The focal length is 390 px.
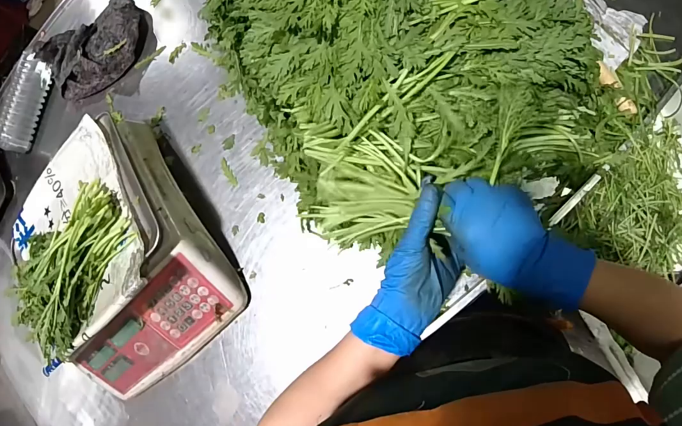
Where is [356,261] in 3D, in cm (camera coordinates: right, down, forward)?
(1.9, 6.0, 48.5)

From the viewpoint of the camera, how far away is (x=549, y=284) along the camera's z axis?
0.929 feet

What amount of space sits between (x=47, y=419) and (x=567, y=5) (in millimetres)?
1123

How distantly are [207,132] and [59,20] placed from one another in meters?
0.681

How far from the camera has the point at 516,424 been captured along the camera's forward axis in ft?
0.604

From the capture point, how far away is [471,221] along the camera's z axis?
31.1 centimetres

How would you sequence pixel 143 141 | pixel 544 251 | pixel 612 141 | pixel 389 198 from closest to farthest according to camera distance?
pixel 544 251 < pixel 389 198 < pixel 612 141 < pixel 143 141

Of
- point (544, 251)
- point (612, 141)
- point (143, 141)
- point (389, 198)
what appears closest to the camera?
point (544, 251)

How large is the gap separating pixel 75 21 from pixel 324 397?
972 millimetres

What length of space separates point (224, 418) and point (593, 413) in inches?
19.20

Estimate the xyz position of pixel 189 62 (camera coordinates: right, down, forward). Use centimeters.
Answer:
(-25.6, -25.7, 59.6)

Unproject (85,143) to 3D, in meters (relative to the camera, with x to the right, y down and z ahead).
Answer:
(-0.373, -0.105, 0.480)

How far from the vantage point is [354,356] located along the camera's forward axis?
344 millimetres

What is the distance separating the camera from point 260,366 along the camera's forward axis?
49.5cm

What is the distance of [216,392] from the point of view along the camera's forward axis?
0.507 meters

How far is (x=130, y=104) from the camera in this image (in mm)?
617

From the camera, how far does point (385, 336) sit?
0.335 metres

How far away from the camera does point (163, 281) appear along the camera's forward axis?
1.525 ft

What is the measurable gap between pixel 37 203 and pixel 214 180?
12.57 inches

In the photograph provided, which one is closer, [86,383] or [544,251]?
[544,251]

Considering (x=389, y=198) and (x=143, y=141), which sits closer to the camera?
(x=389, y=198)

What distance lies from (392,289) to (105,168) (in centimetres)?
42.3
